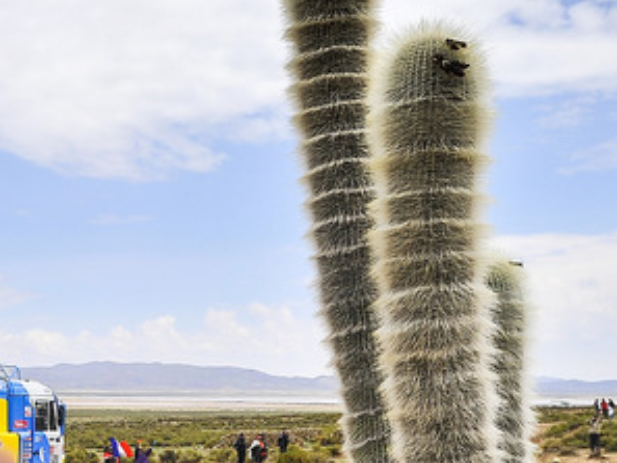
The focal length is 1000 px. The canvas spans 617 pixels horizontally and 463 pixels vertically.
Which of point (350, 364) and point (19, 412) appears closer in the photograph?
point (350, 364)

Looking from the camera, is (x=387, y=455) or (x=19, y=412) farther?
(x=19, y=412)

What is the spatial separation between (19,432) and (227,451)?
33.8m

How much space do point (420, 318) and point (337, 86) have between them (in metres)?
2.29

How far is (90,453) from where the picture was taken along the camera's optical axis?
44331 mm

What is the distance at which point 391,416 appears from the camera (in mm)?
7110

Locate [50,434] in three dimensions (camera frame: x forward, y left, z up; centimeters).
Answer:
(1703, 456, -360)

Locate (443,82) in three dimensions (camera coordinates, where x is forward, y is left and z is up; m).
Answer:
(7.37, -0.94, 1.05)

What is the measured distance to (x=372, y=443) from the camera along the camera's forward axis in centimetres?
759

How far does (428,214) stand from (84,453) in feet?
133

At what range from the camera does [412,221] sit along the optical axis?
7135 mm

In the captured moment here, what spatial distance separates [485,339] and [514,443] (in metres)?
1.70

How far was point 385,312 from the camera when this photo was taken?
7154 mm

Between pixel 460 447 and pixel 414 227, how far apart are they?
5.07 feet

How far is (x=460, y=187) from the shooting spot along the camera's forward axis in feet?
23.8

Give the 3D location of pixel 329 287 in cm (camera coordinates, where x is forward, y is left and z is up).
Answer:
(796, -15, -45)

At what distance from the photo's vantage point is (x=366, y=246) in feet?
26.2

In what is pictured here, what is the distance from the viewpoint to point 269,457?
43.8m

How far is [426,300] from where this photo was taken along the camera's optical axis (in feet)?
22.9

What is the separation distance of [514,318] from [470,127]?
8.22ft
